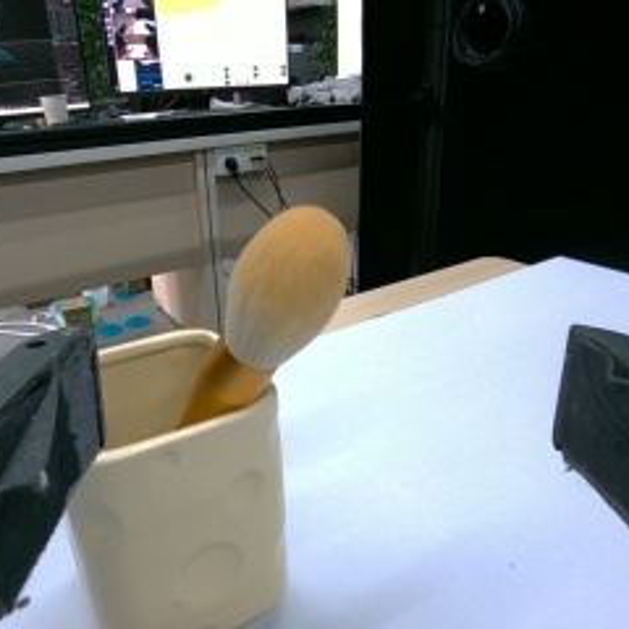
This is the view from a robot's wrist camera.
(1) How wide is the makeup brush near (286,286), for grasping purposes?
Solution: Approximately 1.2 in.
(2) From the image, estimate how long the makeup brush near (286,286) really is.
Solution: Maybe 2.9 in.
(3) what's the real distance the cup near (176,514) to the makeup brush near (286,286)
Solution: The distance is about 3.5 in.
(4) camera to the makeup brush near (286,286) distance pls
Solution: Somewhere near 6.9 in.
